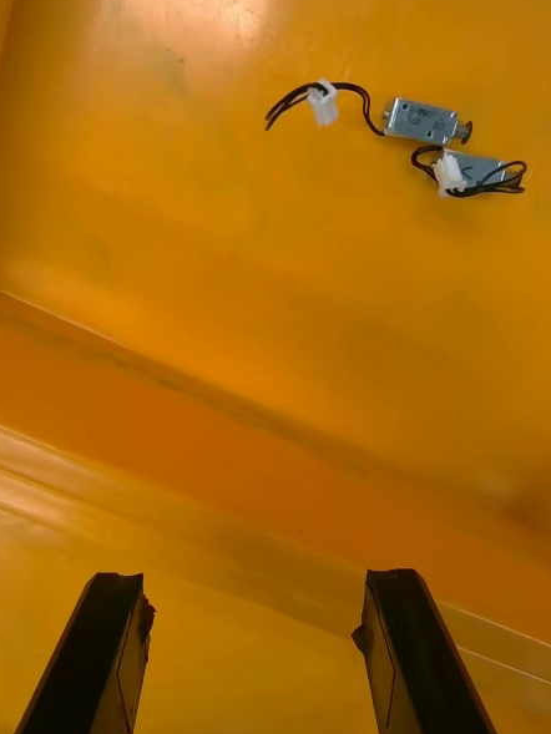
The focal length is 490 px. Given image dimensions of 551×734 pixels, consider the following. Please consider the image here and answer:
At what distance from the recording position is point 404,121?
152mm

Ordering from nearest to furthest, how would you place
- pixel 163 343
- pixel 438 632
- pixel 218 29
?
1. pixel 438 632
2. pixel 218 29
3. pixel 163 343

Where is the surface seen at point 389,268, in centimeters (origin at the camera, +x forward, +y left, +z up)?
(18.2, -4.2, 3.7)

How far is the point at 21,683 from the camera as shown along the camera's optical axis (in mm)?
277

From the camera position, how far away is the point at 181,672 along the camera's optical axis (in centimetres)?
27.0

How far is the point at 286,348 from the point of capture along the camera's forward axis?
19.5 cm

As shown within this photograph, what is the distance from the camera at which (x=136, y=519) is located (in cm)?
14.9

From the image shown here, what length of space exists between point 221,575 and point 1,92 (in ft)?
0.58

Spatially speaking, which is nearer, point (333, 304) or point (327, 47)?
point (327, 47)

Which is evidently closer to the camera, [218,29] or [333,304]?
[218,29]

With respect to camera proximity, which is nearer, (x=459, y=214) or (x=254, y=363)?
(x=459, y=214)

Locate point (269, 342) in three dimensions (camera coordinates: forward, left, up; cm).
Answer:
(19.5, 0.2, 1.0)

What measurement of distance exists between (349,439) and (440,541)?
2.07 inches

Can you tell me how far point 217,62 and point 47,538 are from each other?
0.22 meters

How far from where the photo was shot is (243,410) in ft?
0.67

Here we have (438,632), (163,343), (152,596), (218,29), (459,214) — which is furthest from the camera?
(152,596)

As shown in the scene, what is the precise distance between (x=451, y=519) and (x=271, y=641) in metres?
0.12

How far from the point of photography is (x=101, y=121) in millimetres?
162

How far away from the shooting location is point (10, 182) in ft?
0.56

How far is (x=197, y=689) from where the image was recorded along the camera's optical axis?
10.87 inches

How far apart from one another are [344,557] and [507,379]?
0.10m

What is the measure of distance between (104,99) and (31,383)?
0.320 ft

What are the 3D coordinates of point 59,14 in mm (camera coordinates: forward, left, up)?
(150, 69, 112)
